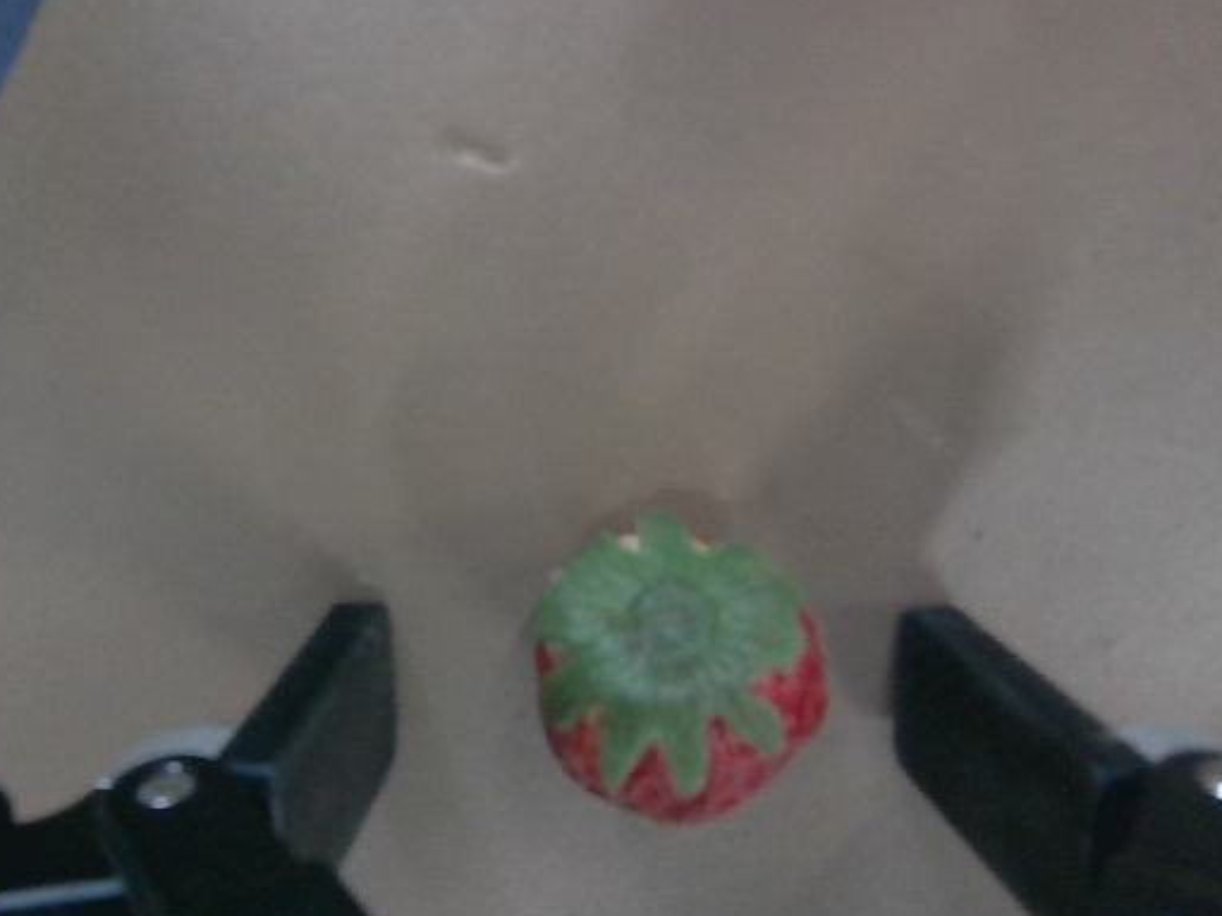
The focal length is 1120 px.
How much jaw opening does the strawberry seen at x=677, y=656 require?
Around 3.3 centimeters, I'd say.

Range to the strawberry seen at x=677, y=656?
Approximately 12.4 centimeters.

